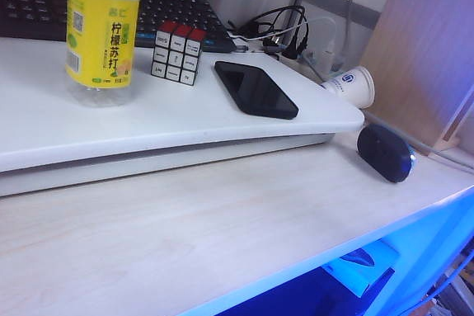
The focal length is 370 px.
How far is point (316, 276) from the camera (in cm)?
71.1
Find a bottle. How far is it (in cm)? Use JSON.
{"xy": [103, 11], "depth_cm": 32.9}
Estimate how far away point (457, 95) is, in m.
0.595
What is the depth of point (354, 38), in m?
0.872
